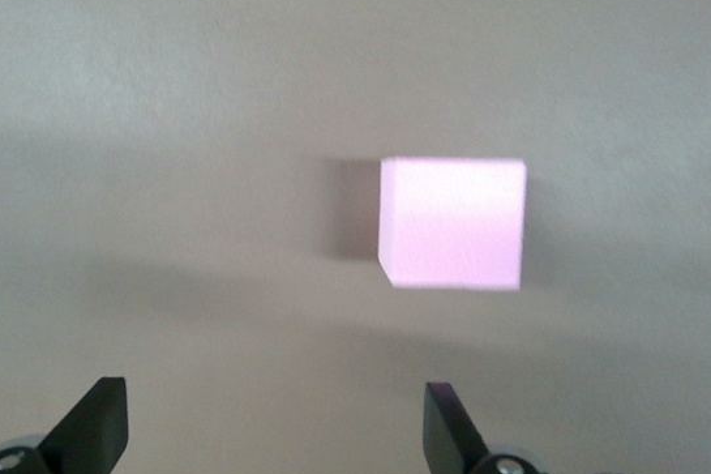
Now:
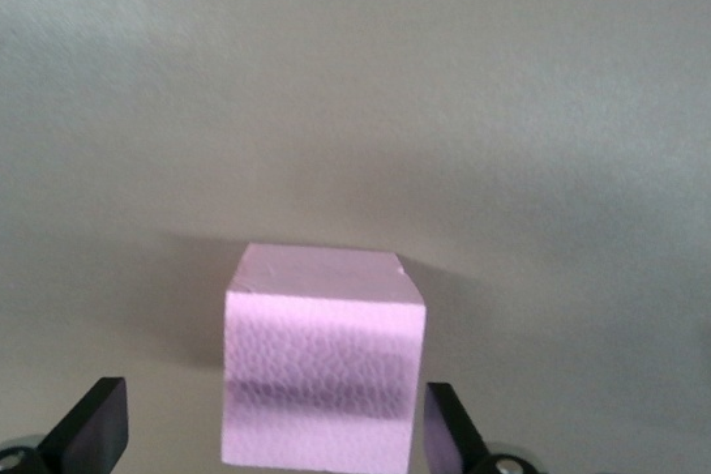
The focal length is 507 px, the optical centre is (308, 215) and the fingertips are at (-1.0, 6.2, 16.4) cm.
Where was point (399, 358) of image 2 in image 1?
[507, 213]
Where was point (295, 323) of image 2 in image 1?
[435, 186]
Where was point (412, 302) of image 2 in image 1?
[517, 160]
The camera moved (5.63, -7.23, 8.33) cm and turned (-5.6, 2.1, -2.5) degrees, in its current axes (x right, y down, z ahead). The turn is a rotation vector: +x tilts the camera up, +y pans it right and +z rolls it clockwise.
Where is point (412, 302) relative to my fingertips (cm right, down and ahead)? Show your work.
In image 1: (517, 160)
Lens distortion: small
With the camera's turn undone = (517, 160) rotated by (5.6, -2.1, 2.5) degrees = (502, 119)
Shift in y = 119 − 302 = -183 px
Pixels from centre = 119 − 215 = -96 px
Depth = (focal length × move down − pixels from centre × move ahead) / shift = (507 × (-7.23) − (-96) × 8.33) / (-183) = (-3665.61 − (-799.68)) / (-183) = -2865.93 / (-183) = 15.7 cm
Right of the camera = (x − centre x) × depth / focal length = (412 − 308) × 15.7 / 507 = 3.2 cm
Down from the camera = (y − centre y) × depth / focal length = (302 − 215) × 15.7 / 507 = 2.7 cm
From the fingertips = (right, down, depth) − fingertips = (3.2, 2.7, 15.7) − (-1.0, 6.2, 16.4) = (4.2, -3.5, -0.7) cm
Between the fingers? no
